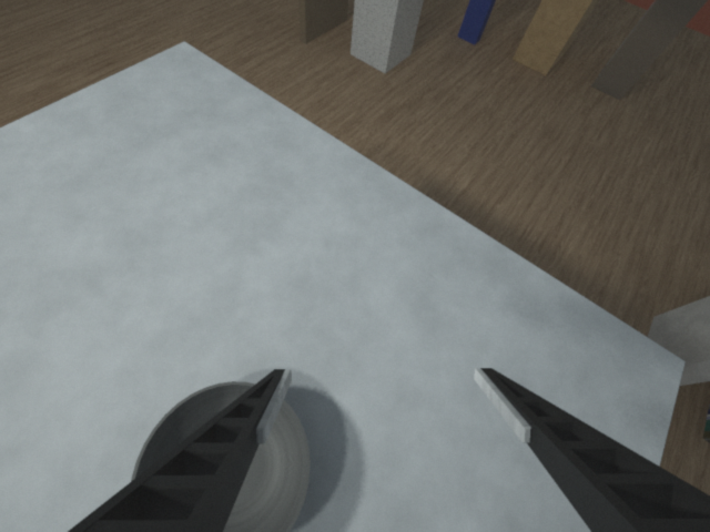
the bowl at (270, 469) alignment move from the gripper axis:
0.098 meters to the left, 0.187 meters down
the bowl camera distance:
0.338 meters
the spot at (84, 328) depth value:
0.389 meters
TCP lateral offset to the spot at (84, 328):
0.327 meters to the left
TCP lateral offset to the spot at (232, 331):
0.160 meters to the left
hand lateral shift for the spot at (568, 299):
0.288 meters to the right
